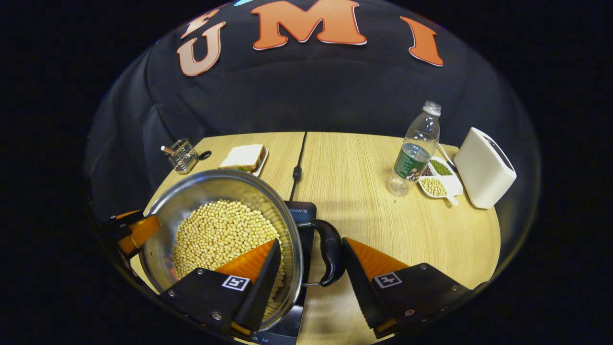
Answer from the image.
Question: If I'm looking through this camera, how far away is pixel (188, 132)?
Answer: 61.8 centimetres

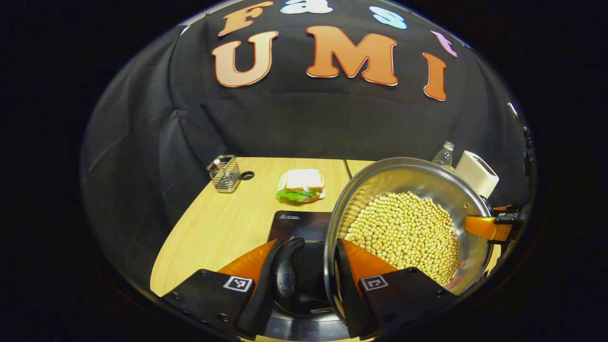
Question: If I'm looking through this camera, how far away is the black induction cooktop at pixel (297, 223)?
Answer: 31.6 centimetres

